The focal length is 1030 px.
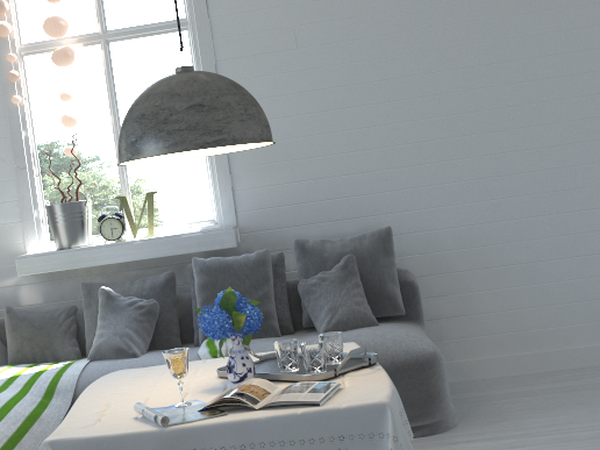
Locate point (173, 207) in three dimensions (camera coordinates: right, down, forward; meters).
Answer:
(-0.87, -0.12, 7.07)

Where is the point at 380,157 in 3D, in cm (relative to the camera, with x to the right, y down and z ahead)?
(53, -45, 699)

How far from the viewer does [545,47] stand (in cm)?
695

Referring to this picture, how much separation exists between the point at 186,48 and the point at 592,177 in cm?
283

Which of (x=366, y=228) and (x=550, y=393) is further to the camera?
(x=366, y=228)

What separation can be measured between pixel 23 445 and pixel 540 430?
2640 mm

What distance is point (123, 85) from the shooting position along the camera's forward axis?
23.1ft

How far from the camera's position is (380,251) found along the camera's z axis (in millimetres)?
6545

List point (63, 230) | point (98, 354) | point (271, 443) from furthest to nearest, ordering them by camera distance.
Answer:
point (63, 230) → point (98, 354) → point (271, 443)

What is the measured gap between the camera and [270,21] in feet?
22.8

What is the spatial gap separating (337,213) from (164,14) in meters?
1.81

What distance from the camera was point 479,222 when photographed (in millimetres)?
6995

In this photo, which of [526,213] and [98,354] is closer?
[98,354]

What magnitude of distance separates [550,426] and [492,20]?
2.78 m

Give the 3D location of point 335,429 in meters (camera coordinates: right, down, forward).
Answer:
(0.11, 0.63, 3.22)

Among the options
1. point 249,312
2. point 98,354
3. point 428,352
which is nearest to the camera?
point 249,312

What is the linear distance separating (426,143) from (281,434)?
4053mm

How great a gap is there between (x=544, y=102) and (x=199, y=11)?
237cm

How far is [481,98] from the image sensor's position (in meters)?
6.97

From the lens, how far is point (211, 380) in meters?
4.03

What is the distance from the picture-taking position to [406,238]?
23.0ft

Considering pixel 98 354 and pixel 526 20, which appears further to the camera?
pixel 526 20

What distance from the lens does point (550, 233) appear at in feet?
22.9
